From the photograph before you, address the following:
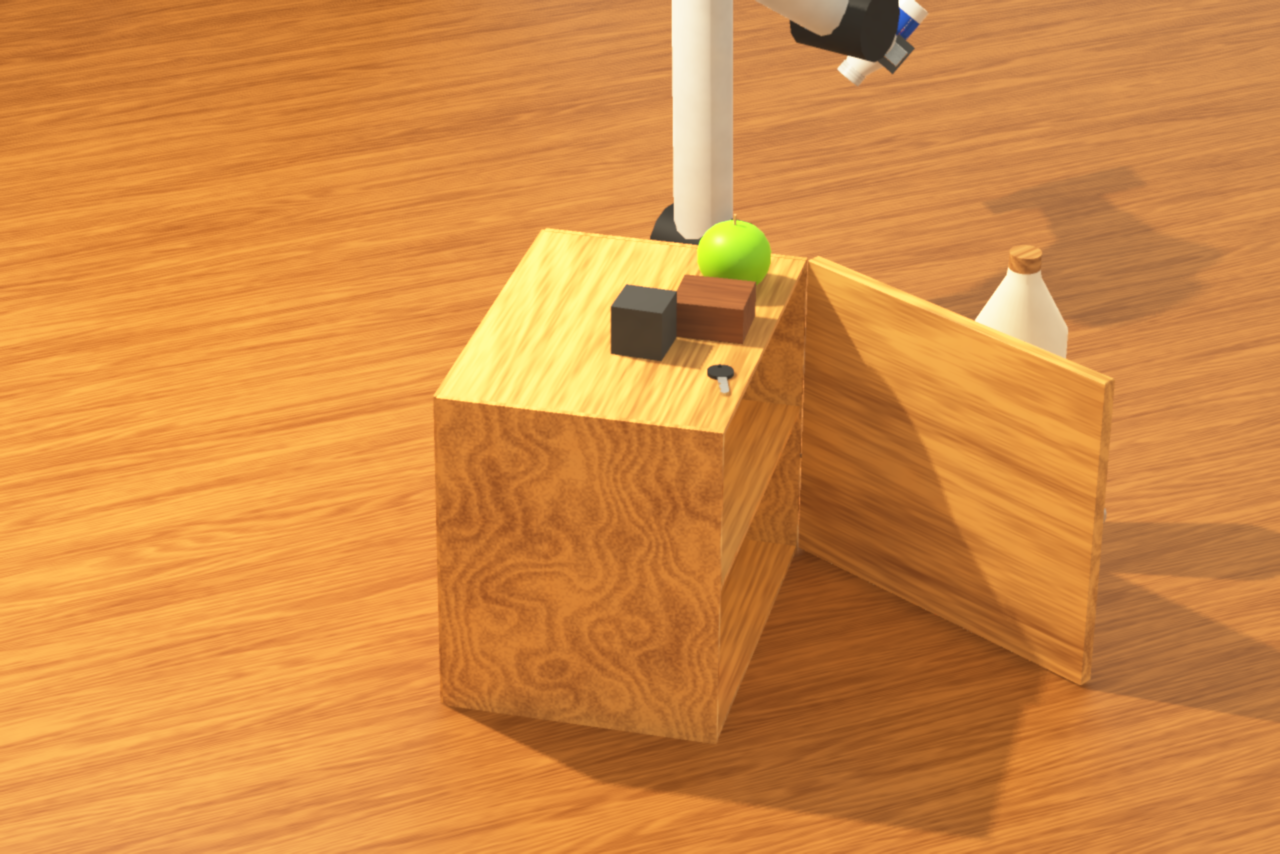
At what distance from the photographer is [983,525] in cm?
311.4

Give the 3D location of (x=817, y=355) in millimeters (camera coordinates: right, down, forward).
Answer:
(165, -66, 3196)

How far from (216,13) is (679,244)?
151.5 centimetres

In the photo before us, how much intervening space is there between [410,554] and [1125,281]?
3.205 ft

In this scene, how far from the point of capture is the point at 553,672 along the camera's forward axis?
301.6cm

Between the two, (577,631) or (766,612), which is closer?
(577,631)

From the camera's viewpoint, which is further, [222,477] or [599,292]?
[222,477]

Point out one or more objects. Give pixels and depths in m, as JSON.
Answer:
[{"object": "cube", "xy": [643, 322], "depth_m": 2.967}, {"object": "key", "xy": [721, 376], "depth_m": 2.947}]

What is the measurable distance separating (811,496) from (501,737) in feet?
1.418

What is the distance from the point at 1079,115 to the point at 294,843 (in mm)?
1769

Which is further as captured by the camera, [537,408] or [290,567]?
[290,567]

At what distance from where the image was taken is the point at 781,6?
11.417ft

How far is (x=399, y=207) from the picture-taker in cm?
399.5

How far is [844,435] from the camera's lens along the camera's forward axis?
10.519ft

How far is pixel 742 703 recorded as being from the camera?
3.068 metres

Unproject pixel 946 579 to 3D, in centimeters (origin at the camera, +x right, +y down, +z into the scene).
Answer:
(28.3, 14.1, 317.3)

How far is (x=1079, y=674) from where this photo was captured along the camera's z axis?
121.64 inches

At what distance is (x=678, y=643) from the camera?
2.971 meters
